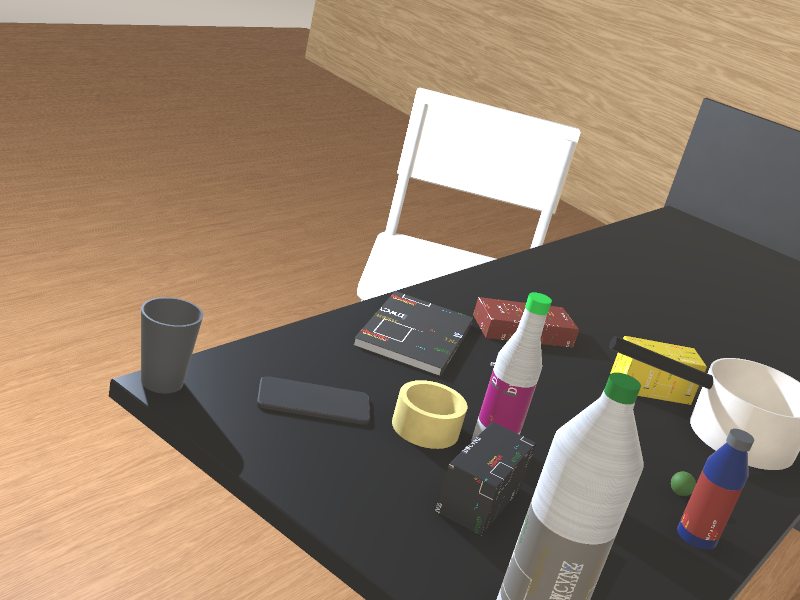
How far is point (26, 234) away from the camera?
311.4cm

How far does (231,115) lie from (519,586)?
412.5cm

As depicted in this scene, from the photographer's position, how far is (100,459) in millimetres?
2189

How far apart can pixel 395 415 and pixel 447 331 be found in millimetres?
304

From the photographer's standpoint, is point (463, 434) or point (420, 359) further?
point (420, 359)

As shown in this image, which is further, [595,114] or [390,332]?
[595,114]

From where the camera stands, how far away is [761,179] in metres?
2.460

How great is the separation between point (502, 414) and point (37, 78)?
4008 millimetres

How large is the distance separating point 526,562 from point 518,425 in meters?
0.348

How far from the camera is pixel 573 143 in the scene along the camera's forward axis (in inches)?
94.89

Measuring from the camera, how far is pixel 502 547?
44.88 inches

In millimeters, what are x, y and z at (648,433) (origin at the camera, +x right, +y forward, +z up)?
(375, 1466, -202)

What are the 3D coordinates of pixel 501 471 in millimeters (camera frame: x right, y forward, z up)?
(120, 1151, -203)

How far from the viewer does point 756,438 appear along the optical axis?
142.8 cm

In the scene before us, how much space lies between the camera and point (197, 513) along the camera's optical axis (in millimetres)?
2100

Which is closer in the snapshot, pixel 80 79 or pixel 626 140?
pixel 626 140

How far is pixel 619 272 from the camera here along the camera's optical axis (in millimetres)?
2068
